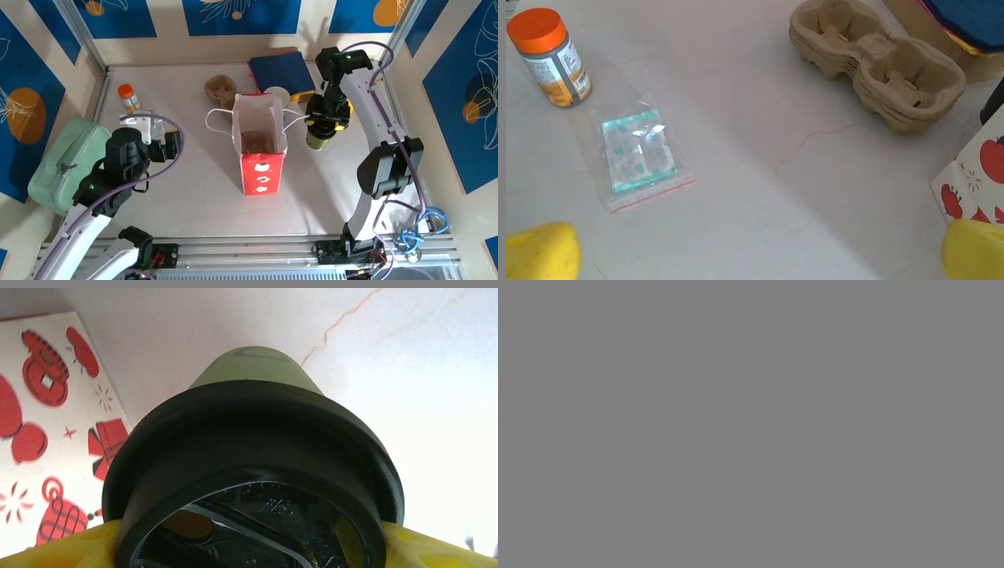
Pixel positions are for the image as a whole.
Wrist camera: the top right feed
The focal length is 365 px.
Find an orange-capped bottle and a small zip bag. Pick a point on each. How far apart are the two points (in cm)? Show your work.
Orange-capped bottle: at (548, 57), depth ≈ 37.0 cm
Small zip bag: at (637, 158), depth ≈ 39.5 cm
Gap across the image ≈ 13.6 cm
Depth gap = 39.5 - 37.0 = 2.5 cm
Straight-line distance = sqrt(gap across the image^2 + depth gap^2) = sqrt(13.6^2 + 2.5^2) = 13.8 cm
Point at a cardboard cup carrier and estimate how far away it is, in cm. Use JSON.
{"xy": [878, 59], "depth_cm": 41.5}
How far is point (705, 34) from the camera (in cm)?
52.5
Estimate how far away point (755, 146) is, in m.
0.415
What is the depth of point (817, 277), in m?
0.332
